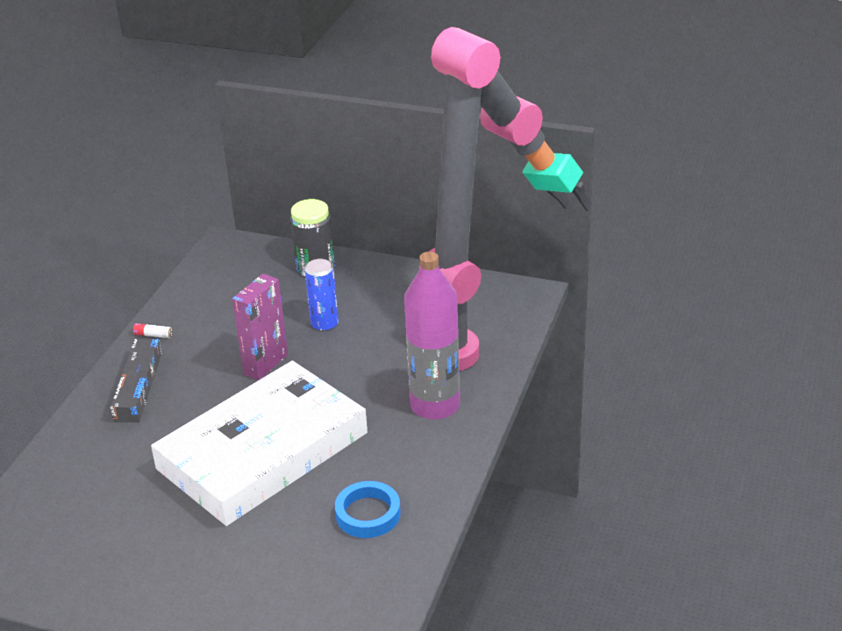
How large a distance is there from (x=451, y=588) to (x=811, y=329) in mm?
1331

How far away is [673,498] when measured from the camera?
10.242ft

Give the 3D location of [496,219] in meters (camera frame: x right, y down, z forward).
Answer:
(0.156, -0.197, 2.743)

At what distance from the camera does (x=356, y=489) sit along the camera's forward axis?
7.051ft

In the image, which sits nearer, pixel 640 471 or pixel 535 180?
pixel 535 180

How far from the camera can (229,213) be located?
13.777 ft

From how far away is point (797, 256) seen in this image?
12.767 feet

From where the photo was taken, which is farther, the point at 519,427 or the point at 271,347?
the point at 519,427

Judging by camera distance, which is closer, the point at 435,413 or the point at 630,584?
the point at 435,413

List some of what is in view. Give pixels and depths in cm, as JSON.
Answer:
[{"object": "box", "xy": [259, 441], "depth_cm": 220.5}, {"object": "jar", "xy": [311, 233], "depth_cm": 260.2}]

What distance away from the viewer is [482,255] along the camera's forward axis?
2808mm

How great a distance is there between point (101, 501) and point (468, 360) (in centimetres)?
68.7

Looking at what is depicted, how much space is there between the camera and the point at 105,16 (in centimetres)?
544.7

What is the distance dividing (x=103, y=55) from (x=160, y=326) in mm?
2910

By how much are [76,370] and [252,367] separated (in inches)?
52.79

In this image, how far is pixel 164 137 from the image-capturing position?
4.612m

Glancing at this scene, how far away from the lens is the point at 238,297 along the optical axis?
2.330m

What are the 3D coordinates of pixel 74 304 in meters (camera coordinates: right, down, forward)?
(-0.997, -0.032, 3.837)
